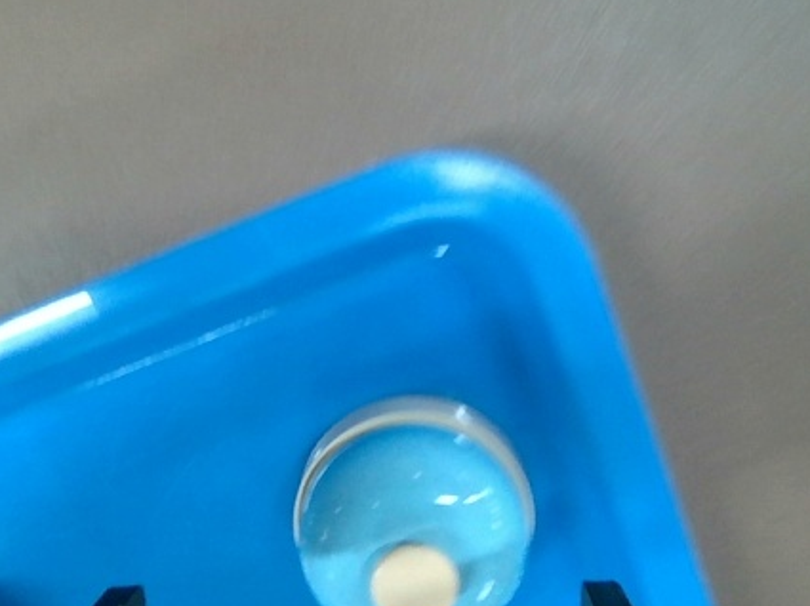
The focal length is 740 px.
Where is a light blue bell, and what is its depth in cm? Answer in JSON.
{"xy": [414, 526], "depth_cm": 17.2}
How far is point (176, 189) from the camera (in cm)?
19.2
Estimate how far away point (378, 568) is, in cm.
16.9
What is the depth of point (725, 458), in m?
0.207
